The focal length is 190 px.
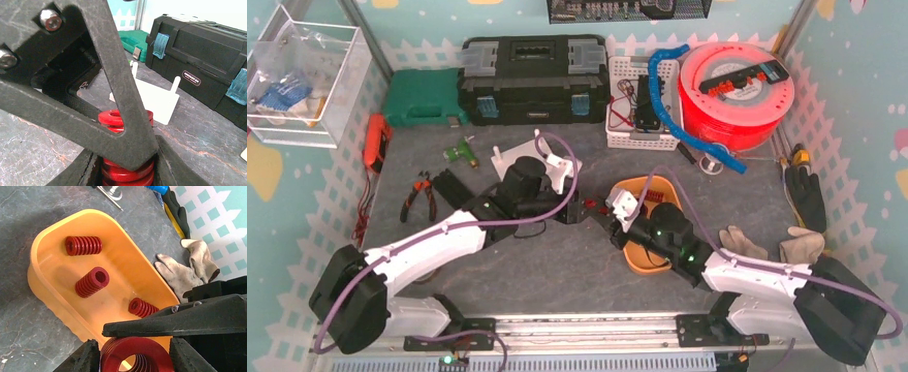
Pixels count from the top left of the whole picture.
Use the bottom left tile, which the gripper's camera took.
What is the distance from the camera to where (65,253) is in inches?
12.02

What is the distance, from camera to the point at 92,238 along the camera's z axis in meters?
0.31

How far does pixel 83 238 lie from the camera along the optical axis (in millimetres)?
303

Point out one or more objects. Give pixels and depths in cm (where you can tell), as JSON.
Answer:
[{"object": "large spring", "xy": [138, 366], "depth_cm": 9.6}, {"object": "orange tray", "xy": [50, 283]}]

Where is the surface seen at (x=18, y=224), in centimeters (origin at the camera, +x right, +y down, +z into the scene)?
(-14.7, -7.5, 27.9)

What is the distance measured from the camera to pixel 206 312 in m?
0.10

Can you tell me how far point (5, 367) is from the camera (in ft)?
0.67

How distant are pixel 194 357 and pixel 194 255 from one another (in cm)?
52.4

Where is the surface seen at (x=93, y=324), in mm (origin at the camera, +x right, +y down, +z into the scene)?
(-45, 69, 288)

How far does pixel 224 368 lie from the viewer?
4.19 inches

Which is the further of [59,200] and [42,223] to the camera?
[59,200]

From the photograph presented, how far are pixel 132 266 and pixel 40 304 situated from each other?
0.16 metres

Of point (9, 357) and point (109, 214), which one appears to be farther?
point (109, 214)

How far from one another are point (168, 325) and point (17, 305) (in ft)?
0.67

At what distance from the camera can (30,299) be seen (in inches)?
9.75

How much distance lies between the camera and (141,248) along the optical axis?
437mm

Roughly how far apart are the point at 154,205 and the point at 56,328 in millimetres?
447

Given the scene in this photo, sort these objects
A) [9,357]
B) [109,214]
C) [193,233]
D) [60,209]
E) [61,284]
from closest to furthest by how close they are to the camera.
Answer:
1. [9,357]
2. [61,284]
3. [60,209]
4. [109,214]
5. [193,233]
